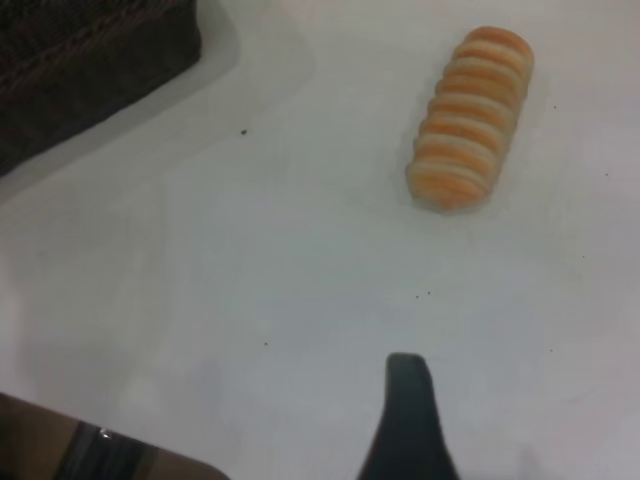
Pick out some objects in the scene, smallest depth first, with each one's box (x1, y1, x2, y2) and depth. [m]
- golden brown bread roll: [407, 27, 534, 210], 0.417 m
- dark brown wicker basket: [0, 0, 201, 176], 0.438 m

